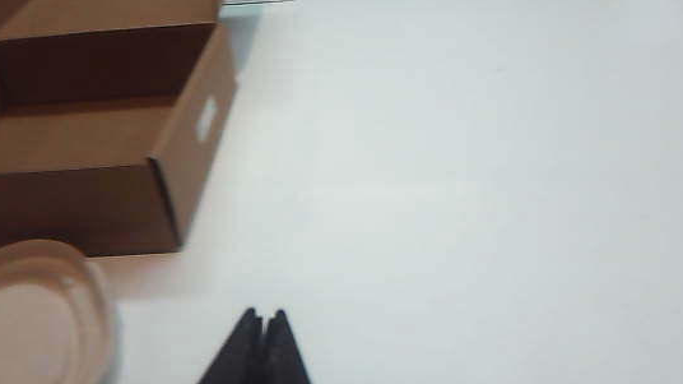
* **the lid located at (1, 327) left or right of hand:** Left.
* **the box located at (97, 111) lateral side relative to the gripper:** Left.
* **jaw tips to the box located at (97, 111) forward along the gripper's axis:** 33.7 centimetres.
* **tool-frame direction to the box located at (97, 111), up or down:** Down.
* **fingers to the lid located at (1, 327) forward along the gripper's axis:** 12.4 centimetres.
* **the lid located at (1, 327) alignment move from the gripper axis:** 15.2 centimetres left, 16.3 centimetres down.
